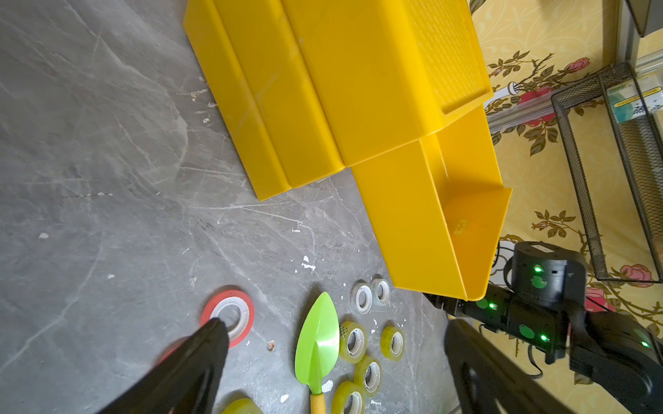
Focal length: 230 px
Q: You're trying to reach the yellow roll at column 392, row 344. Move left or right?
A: Right, I think.
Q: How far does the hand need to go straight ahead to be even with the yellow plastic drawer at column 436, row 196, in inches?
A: Looks like 2.6 inches.
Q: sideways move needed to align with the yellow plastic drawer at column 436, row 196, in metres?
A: Something like 0.063 metres right.
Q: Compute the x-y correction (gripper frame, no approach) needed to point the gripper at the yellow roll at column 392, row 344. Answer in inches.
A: The sideways and vertical offset from the gripper's axis to the yellow roll at column 392, row 344 is 4.2 inches right and 12.1 inches down.
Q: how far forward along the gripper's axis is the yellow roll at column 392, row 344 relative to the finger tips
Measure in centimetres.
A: Approximately 19.5 centimetres.
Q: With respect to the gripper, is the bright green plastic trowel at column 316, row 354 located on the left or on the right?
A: It's left for the bright green plastic trowel at column 316, row 354.
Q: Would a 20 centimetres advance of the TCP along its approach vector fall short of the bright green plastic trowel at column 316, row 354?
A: no
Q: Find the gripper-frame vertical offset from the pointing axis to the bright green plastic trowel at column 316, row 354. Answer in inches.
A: The up/down offset of the bright green plastic trowel at column 316, row 354 from the tool axis, in the gripper frame, is 8.5 inches down.
